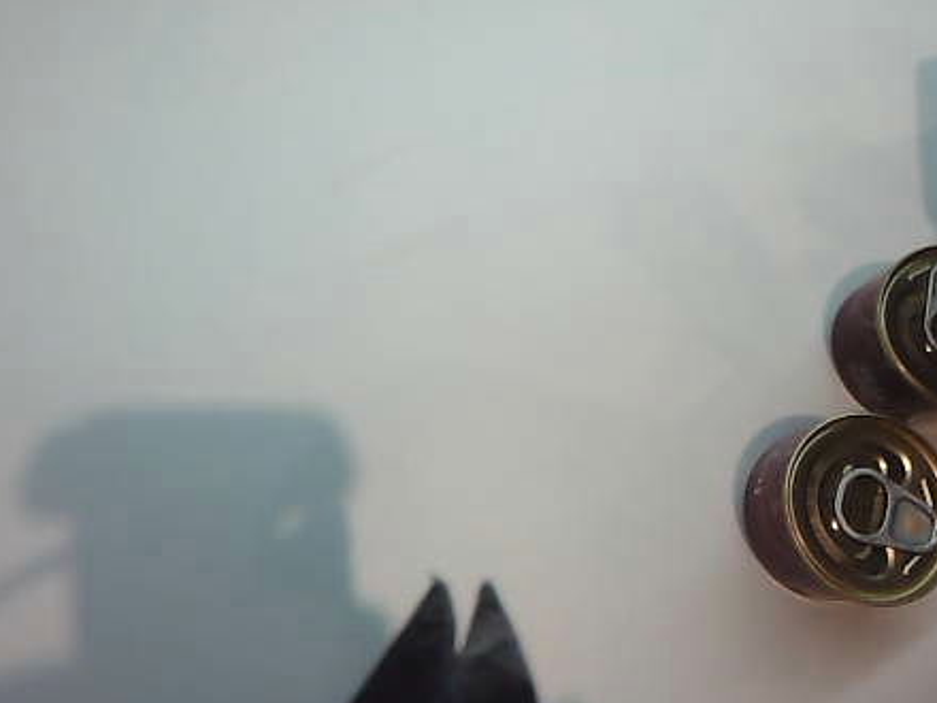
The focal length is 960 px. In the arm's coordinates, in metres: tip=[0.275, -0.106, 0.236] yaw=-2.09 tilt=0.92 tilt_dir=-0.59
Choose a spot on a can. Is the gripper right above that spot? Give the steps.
Can: pixel (850, 514)
Spot straight below the gripper: (441, 644)
Error right in the picture ≈ 0.115 m
Error up in the picture ≈ 0.037 m
Picture right, in the arm's axes = (cos(yaw), sin(yaw)) = (cos(-2.09), sin(-2.09)) = (-0.496, -0.868)
Picture up, in the arm's axes = (-sin(yaw), cos(yaw)) = (0.868, -0.496)
Move = error right × picture right + error up × picture up = 0.115 × (-0.496, -0.868) + 0.037 × (0.868, -0.496) = (-0.025, -0.118) m
Target = tip + move = (0.275, -0.106) + (-0.025, -0.118) = (0.250, -0.224) m
Length of the move = √((-0.025)² + (-0.118)²) = 0.121 m
Lined up (within 0.02 m)? 0.121 ≥ 0.02, so no
